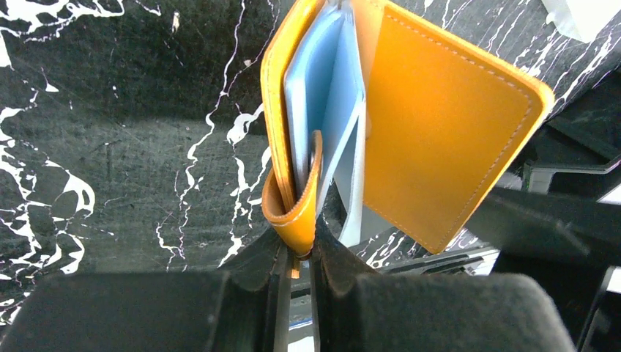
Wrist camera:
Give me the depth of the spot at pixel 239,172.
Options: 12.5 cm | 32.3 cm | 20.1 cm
20.1 cm
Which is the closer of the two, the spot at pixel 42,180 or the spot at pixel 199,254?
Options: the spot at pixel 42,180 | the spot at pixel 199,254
the spot at pixel 42,180
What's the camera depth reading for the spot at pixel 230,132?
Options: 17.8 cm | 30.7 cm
17.8 cm
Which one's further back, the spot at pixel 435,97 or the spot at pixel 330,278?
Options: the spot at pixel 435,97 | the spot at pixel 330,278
the spot at pixel 435,97
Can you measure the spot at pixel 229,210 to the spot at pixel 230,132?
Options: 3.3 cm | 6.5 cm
6.5 cm
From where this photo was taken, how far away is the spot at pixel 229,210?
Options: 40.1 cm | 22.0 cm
22.0 cm
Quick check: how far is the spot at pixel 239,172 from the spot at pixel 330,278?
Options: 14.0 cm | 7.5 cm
14.0 cm
